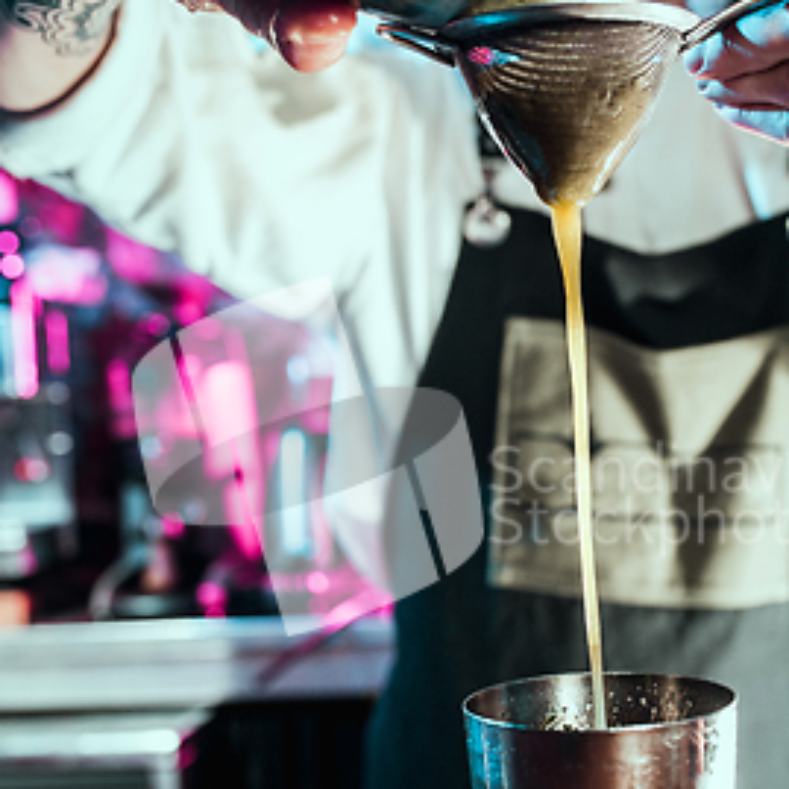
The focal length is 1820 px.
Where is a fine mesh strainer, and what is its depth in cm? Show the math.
Pixel: (564, 80)
Edge pixels: (385, 36), (737, 7)
Apparent size = sqrt((737 - 385)^2 + (36 - 7)^2) = 353 px
Real size: about 13.3 cm
Depth = focal length * real size / apparent size = 1820 * 13.3 / 353 = 68.6 cm
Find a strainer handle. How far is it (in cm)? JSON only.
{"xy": [731, 16], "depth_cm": 68.2}
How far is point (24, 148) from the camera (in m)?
1.004
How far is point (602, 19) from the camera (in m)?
0.651
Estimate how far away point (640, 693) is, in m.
0.639
